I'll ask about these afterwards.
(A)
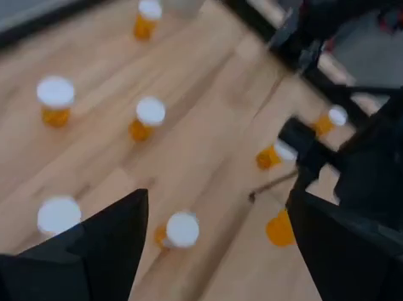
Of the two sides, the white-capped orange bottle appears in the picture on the left.
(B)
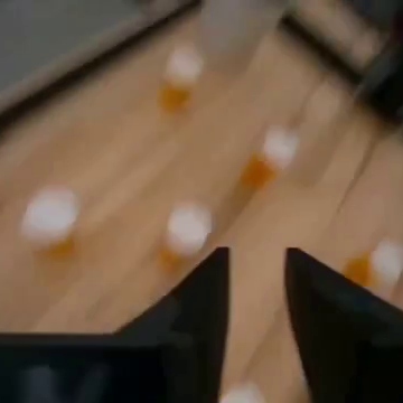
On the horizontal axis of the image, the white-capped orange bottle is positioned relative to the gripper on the right.
